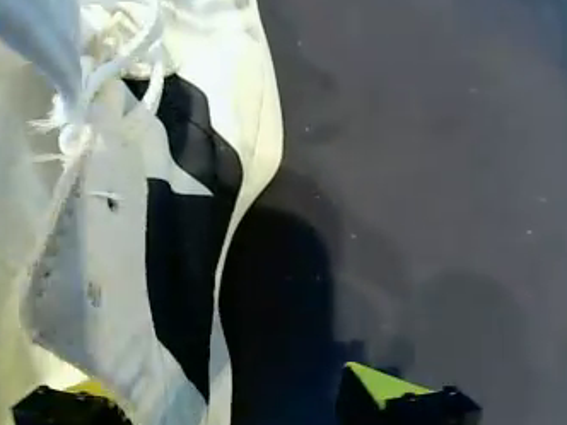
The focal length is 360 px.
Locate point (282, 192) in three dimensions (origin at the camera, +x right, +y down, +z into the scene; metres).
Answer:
(0.000, -0.009, 0.158)

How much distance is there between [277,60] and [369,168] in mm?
68

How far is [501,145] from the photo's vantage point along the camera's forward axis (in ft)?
0.55

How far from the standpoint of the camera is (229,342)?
0.15 metres

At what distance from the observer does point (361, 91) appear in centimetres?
16.6

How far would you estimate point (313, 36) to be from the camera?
0.549ft

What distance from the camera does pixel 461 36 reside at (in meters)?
0.17

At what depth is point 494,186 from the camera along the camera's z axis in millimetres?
165

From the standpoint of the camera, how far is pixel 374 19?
0.560 feet

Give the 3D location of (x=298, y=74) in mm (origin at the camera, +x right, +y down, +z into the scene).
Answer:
(8, -67, 165)

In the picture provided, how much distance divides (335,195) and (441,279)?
0.07 m

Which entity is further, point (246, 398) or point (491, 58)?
point (491, 58)

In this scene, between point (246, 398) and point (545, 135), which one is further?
point (545, 135)

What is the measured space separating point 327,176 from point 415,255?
0.180ft

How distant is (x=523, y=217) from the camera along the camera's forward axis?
165 mm

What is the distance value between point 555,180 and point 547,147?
0.064ft

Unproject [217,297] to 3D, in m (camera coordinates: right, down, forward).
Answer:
(-0.028, 0.037, 0.152)

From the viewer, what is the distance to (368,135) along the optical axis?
0.536 ft

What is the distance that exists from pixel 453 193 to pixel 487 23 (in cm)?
12.0

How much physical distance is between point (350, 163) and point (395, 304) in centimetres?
6.8
